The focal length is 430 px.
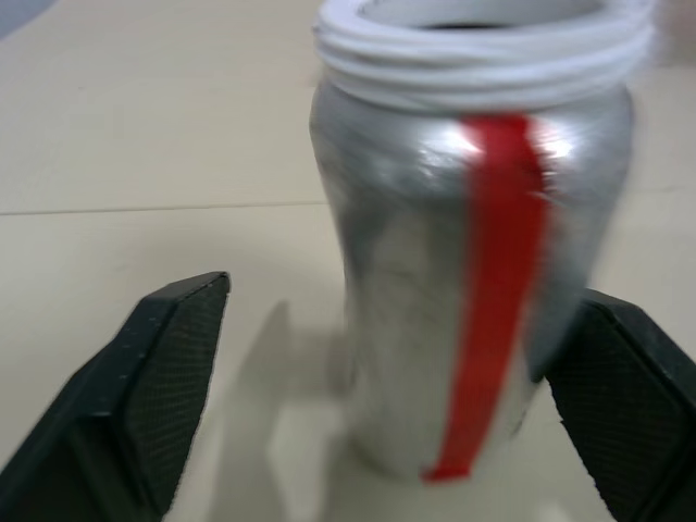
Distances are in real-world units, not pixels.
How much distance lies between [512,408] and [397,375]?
22 millimetres

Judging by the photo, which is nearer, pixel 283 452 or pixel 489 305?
pixel 489 305

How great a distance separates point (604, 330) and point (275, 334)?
0.104 metres

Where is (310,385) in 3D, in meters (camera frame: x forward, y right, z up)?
(0.135, -0.012, -0.039)

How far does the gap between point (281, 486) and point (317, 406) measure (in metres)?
0.024

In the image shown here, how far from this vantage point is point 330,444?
0.395 ft

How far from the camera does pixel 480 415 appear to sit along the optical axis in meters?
0.075

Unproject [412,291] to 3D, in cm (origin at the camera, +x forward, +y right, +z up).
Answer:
(6.5, 1.0, -0.4)

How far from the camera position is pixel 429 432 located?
0.083 meters

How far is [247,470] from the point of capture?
0.386 ft

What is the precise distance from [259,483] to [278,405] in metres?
0.023

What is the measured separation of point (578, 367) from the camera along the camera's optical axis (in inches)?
2.93

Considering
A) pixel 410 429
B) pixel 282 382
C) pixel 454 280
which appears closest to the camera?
pixel 454 280

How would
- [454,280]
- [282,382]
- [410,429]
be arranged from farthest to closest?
[282,382] → [410,429] → [454,280]

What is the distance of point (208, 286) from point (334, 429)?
6.2cm

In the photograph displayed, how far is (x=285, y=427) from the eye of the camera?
0.125 meters

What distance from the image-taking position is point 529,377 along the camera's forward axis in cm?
7.1

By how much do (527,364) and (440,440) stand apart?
2.6 centimetres

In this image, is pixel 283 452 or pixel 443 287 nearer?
pixel 443 287

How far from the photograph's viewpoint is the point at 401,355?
0.245 feet

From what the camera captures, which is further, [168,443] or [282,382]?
[282,382]

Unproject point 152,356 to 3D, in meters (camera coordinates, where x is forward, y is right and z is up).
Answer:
(0.063, -0.029, -0.014)

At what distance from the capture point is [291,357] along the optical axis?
14.2 cm
